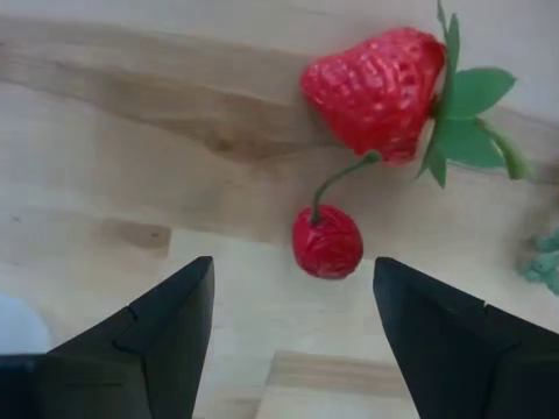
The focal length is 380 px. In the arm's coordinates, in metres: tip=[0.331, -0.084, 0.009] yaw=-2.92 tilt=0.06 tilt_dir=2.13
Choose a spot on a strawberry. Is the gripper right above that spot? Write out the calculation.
Strawberry: pixel (377, 94)
Going straight down, the gripper lands at: (305, 270)
Offset right in the picture ≈ 0.012 m
Offset up in the picture ≈ 0.051 m
Picture right, in the arm's axes = (cos(yaw), sin(yaw)) = (cos(-2.92), sin(-2.92)) = (-0.976, -0.220)
Picture up, in the arm's axes = (-sin(yaw), cos(yaw)) = (0.220, -0.976)
Move = offset right × picture right + offset up × picture up = 0.012 × (-0.976, -0.220) + 0.051 × (0.220, -0.976) = (0.000, -0.052) m
Target = tip + move = (0.331, -0.084) + (0.000, -0.052) = (0.331, -0.136) m
Distance to move = √(0.000² + (-0.052)²) = 0.052 m
Lined up (within 0.02 m)? 0.052 ≥ 0.02, so no
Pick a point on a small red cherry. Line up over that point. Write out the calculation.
Small red cherry: pixel (327, 242)
Going straight down, the gripper lands at: (305, 270)
Offset right in the picture ≈ 0.006 m
Offset up in the picture ≈ 0.009 m
Picture right, in the arm's axes = (cos(yaw), sin(yaw)) = (cos(-2.92), sin(-2.92)) = (-0.976, -0.220)
Picture up, in the arm's axes = (-sin(yaw), cos(yaw)) = (0.220, -0.976)
Move = offset right × picture right + offset up × picture up = 0.006 × (-0.976, -0.220) + 0.009 × (0.220, -0.976) = (-0.004, -0.010) m
Target = tip + move = (0.331, -0.084) + (-0.004, -0.010) = (0.327, -0.094) m
Distance to move = √((-0.004)² + (-0.010)²) = 0.011 m
Lined up before the move (within 0.02 m)? 0.011 < 0.02, so yes
